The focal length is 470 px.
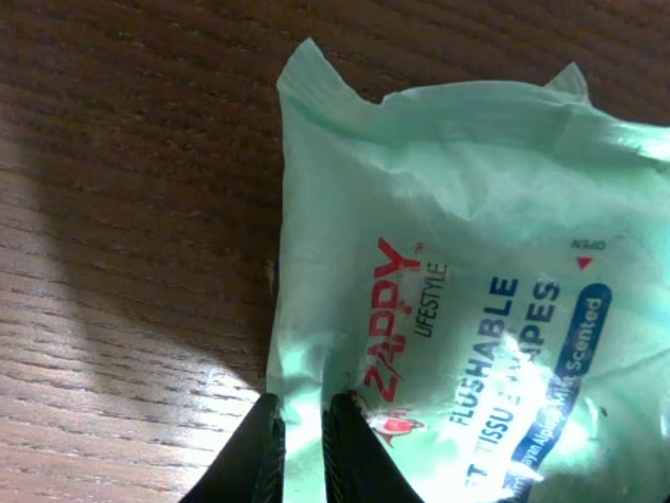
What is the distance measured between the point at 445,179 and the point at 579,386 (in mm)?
45

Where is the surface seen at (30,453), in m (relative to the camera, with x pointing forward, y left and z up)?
(0.096, 0.066, -0.044)

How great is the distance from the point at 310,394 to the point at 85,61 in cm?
7.1

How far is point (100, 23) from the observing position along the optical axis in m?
0.071

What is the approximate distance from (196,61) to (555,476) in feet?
0.321

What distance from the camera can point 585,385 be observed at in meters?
0.088

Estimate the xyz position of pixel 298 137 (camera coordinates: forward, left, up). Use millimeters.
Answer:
(81, 6, 20)

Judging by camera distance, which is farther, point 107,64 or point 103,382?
point 103,382

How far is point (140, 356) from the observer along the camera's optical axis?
93mm

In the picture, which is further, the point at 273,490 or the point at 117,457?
the point at 117,457

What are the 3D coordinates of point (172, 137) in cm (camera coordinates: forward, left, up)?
(7.9, 2.8, 2.0)

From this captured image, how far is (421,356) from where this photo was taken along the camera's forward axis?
0.284ft

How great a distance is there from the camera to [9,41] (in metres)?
0.069

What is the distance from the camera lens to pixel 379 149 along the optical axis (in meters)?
0.082

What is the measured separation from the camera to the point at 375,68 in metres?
0.082

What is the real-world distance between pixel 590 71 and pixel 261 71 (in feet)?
0.198

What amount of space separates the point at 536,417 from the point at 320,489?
4.5 cm

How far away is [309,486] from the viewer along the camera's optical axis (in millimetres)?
97

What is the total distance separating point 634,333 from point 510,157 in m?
0.038

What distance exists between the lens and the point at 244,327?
9.5cm
